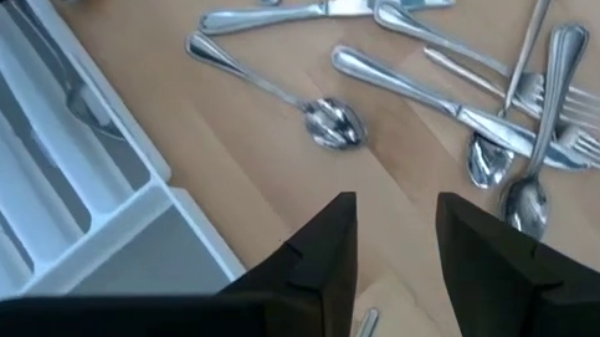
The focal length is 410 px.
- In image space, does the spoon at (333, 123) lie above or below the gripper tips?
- above
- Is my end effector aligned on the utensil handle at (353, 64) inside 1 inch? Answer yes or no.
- yes
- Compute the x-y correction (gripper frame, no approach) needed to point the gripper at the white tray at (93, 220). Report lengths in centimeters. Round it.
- 21 centimeters left; 10 centimeters down
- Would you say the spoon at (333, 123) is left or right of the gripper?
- left
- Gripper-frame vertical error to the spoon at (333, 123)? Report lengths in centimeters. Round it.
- 4 centimeters down
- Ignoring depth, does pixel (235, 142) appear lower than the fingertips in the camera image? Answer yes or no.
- no
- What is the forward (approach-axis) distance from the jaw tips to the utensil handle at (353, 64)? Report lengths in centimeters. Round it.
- about 24 centimeters
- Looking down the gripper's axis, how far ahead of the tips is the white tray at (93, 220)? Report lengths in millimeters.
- about 169 millimeters
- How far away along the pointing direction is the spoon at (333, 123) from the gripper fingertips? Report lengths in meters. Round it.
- about 0.21 meters
